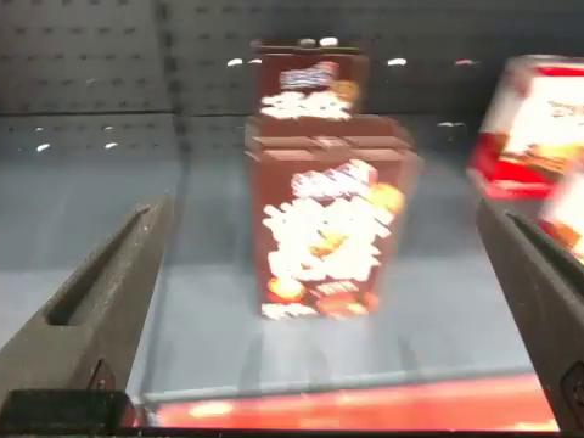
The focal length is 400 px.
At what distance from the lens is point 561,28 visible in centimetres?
47.1

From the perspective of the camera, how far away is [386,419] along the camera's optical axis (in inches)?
10.83

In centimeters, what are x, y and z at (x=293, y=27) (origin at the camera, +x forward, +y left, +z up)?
(45.8, -0.2, 22.2)

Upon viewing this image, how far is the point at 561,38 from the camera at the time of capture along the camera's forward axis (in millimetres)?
478

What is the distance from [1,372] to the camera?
0.066 metres

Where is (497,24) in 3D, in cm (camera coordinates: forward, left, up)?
(47.0, -24.7, 23.4)

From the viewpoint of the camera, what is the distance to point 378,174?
228 millimetres

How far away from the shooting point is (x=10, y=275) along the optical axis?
344mm

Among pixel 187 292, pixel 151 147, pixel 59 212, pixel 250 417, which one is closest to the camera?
pixel 250 417

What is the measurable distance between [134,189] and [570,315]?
430 mm

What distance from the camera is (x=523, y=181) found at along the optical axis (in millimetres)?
438

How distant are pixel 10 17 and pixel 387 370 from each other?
1.667 ft

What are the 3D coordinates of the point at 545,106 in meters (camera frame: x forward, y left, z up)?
(0.389, -0.253, 0.112)

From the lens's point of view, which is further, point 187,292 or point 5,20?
point 5,20

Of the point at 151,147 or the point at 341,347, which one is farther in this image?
the point at 151,147

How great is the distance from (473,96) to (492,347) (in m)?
0.360

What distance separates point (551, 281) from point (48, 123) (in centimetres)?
55.8

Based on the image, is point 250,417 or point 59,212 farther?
point 59,212

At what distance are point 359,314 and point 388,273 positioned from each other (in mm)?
57

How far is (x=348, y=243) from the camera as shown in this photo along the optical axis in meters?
0.263

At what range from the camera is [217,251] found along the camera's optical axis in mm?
372

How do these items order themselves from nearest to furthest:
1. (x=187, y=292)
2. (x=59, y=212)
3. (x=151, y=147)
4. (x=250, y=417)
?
(x=250, y=417), (x=187, y=292), (x=59, y=212), (x=151, y=147)

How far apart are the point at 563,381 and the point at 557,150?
41.9 cm
